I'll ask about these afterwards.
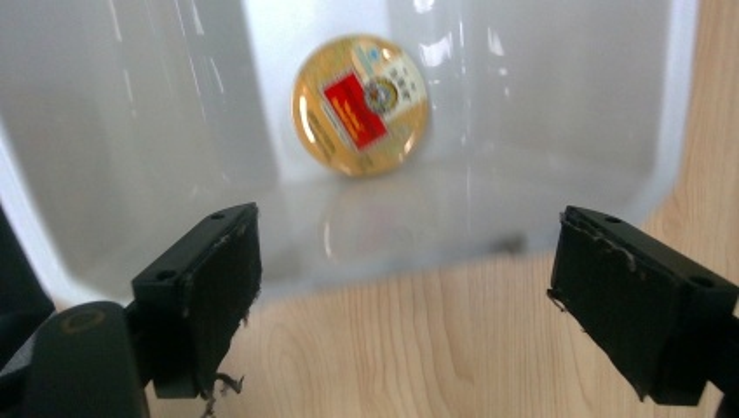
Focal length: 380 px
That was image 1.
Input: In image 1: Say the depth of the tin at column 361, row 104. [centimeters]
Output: Approximately 18.7 centimetres
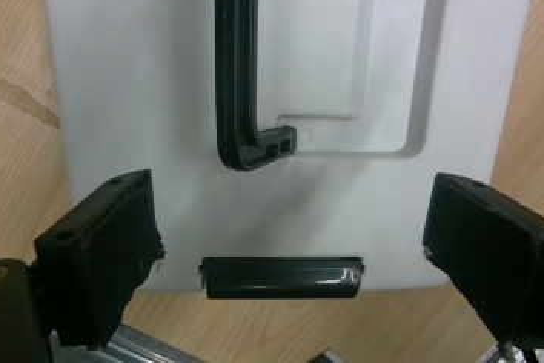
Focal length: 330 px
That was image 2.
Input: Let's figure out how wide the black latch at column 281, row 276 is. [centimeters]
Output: Approximately 1.9 centimetres
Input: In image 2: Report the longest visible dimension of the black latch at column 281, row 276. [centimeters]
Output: Approximately 6.8 centimetres
